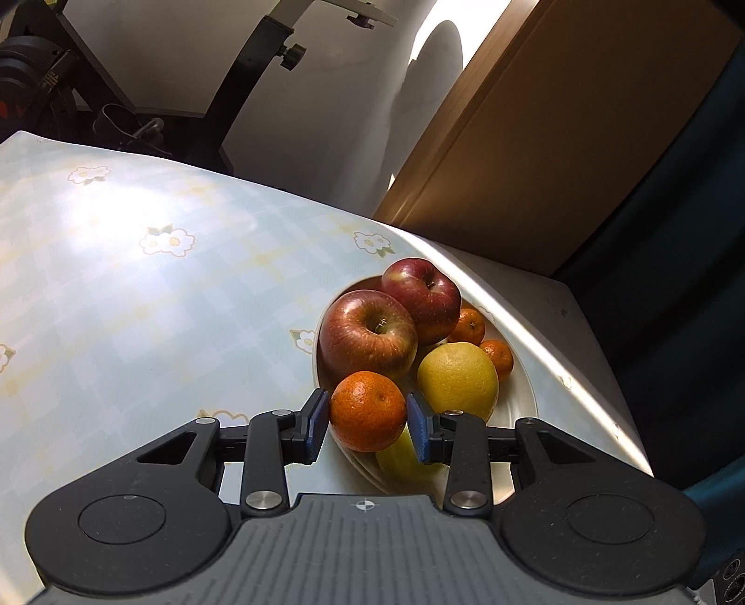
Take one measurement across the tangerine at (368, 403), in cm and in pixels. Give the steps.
Real size ≈ 3.4 cm
Opposite edges: (368, 371), (368, 451)
Apparent size = 451 - 371 = 80 px
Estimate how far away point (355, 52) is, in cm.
70.7
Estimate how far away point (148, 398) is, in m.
0.165
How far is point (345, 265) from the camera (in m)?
0.314
